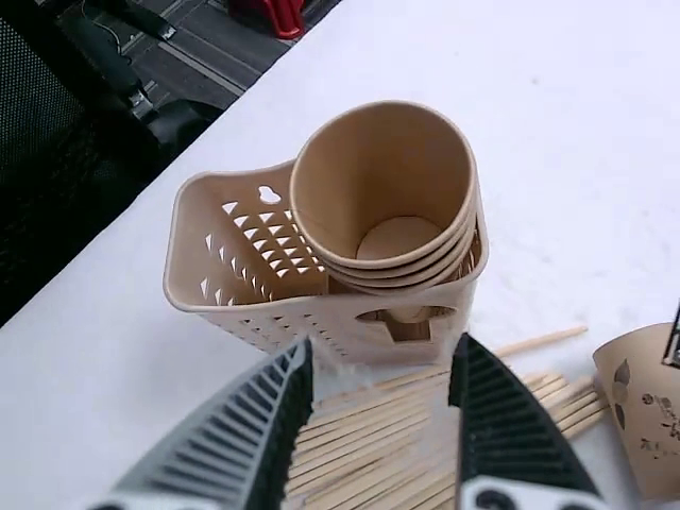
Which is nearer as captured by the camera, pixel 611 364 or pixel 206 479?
pixel 206 479

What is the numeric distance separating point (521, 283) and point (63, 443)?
1.144 ft

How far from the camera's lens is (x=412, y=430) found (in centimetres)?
31.1

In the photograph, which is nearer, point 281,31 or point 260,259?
point 260,259

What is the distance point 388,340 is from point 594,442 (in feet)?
0.483

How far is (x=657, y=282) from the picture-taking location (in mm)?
319

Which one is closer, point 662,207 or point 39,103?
point 662,207

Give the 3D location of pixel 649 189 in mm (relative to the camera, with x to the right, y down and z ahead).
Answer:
(223, -42, 338)

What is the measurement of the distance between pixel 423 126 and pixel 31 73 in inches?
18.09

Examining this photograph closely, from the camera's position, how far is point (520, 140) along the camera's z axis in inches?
14.38

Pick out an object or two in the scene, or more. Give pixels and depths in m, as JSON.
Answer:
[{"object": "stacked paper cups", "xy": [383, 181], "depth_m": 0.224}, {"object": "basket", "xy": [214, 278], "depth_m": 0.266}]

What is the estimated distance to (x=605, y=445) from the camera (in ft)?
0.964

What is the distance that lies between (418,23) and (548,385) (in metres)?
0.305

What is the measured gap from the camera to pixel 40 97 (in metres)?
0.499

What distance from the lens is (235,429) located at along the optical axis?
0.098 metres

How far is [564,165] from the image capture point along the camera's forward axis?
0.353 metres

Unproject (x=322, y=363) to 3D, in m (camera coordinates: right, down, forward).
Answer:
(-0.005, 0.080, 0.335)

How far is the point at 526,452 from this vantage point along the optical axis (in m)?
0.089
